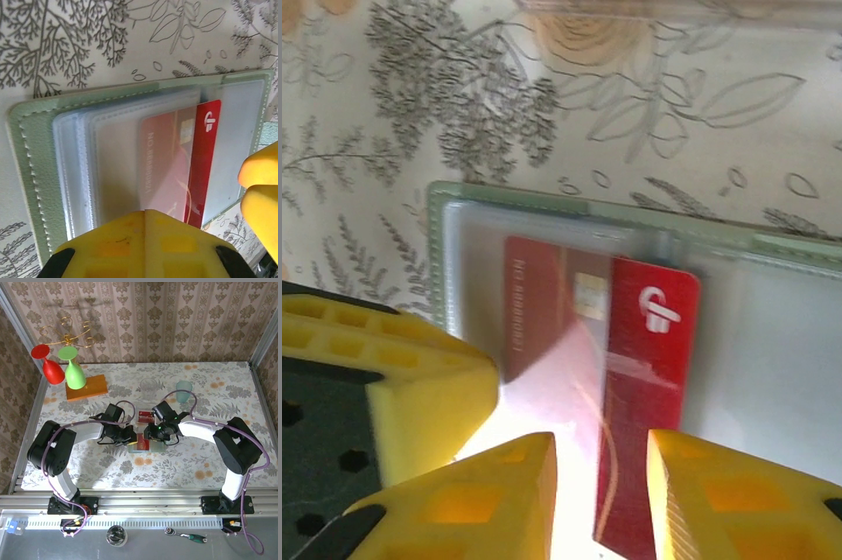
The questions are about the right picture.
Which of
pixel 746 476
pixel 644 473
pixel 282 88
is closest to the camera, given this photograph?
pixel 746 476

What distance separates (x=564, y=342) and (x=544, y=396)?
0.78 inches

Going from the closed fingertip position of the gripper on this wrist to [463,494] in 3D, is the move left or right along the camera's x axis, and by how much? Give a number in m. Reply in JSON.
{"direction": "left", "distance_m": 0.024}

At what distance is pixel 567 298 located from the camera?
0.115 metres

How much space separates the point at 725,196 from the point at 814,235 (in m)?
0.020

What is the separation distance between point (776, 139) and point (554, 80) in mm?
58

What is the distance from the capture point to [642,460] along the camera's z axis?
11.4 centimetres

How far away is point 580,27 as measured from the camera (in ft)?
0.360

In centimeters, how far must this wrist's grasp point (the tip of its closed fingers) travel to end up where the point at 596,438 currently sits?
3.0

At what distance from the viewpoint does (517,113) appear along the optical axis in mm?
128

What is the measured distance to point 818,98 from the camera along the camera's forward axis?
8.3 cm

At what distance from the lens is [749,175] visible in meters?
0.094

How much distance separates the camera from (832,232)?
0.285 feet

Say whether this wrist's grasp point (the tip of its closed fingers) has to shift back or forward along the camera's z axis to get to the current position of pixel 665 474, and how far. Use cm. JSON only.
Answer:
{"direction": "back", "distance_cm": 2.1}

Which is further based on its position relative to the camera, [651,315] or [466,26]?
[466,26]

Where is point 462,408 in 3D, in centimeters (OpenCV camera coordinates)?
(-2.5, 3.3, 11.9)

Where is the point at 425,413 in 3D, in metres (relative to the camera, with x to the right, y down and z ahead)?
(-0.031, 0.031, 0.108)

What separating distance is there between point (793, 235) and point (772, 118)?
0.024 m

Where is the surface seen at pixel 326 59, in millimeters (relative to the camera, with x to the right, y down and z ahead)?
(-87, -82, 175)

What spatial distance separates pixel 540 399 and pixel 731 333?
0.059 m

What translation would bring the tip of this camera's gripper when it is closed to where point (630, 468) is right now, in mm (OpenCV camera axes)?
(9, 14, 24)

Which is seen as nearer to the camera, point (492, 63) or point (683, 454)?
point (683, 454)

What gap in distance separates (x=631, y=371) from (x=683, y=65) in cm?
7.1

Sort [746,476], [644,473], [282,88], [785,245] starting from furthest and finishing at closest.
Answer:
[282,88] > [644,473] > [785,245] > [746,476]

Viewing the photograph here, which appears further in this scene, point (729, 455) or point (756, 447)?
point (756, 447)

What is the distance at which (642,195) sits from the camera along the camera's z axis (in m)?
0.110

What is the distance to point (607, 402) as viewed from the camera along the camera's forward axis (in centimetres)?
11.6
